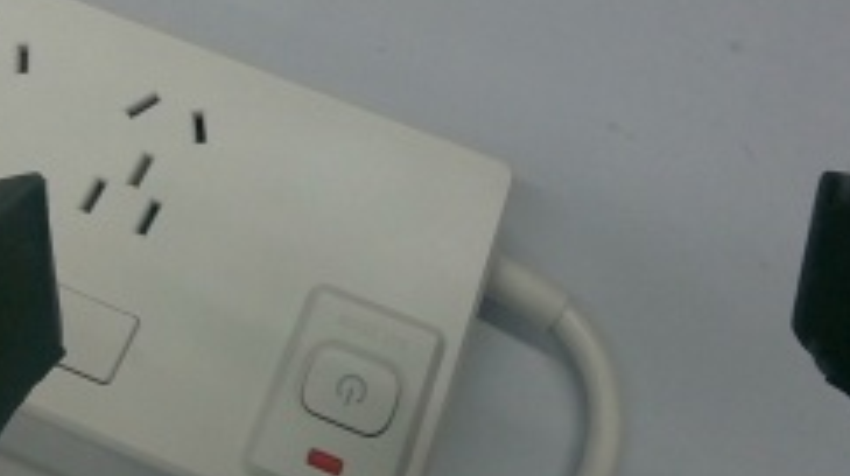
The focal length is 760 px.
**Question:** is the power button seen at (348, 393) over 34 millimetres wide
True or false?
**Answer:** false

**Question:** what is distance of the power button seen at (348, 393) to the camera
Answer in a sentence.
**Answer:** The camera is 144 millimetres from the power button seen at (348, 393).

